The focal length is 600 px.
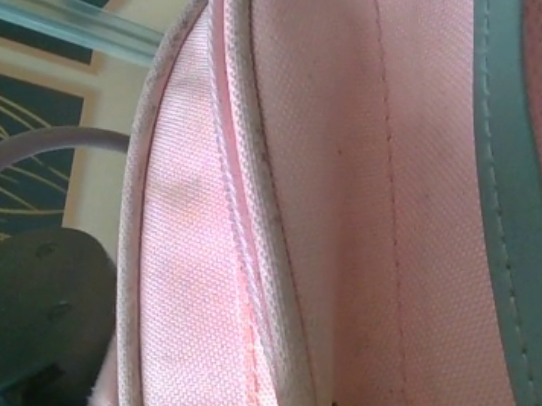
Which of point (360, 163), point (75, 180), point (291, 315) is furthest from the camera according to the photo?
point (75, 180)

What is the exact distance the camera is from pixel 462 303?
93mm

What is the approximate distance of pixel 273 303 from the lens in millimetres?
86

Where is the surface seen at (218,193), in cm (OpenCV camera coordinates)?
(-1.0, -0.2, 11.7)

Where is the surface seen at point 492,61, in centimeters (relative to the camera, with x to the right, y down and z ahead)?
(3.5, -2.2, 9.4)

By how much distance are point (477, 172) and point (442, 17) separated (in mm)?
30

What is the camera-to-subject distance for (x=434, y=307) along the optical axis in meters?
0.096

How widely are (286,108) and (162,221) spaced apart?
0.042 meters

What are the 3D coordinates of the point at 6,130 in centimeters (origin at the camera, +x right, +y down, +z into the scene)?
(-32.0, -8.8, 74.6)

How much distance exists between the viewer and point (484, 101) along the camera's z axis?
0.305 ft

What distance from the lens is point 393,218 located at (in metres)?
0.103

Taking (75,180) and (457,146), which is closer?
(457,146)

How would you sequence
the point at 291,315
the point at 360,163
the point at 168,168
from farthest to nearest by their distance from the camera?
the point at 168,168, the point at 360,163, the point at 291,315

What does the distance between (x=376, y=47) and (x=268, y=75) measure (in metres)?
0.027

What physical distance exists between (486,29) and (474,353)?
5.2 centimetres

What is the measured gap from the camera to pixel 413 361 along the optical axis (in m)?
0.096

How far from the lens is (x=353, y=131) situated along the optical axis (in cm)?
10.7

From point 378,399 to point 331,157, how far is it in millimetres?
41

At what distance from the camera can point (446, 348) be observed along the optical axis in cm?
9.3

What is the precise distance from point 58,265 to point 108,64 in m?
0.703

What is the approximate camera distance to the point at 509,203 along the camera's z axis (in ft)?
0.285

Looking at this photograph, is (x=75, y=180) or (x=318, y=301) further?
(x=75, y=180)

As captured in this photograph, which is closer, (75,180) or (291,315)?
(291,315)
